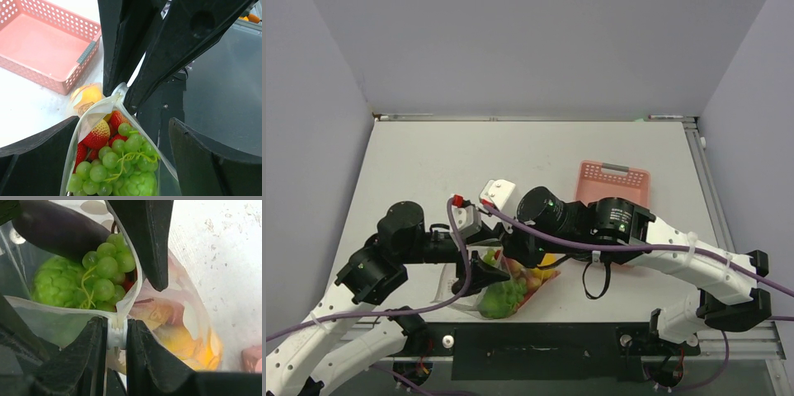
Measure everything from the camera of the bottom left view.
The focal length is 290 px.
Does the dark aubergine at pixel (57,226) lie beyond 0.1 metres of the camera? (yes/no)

yes

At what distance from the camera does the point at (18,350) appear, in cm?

14.3 centimetres

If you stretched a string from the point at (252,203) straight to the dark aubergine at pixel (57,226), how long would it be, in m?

0.340 metres

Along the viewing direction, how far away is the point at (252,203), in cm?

45.2 centimetres

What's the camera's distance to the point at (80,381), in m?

0.067 metres

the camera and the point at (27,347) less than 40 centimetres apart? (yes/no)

yes

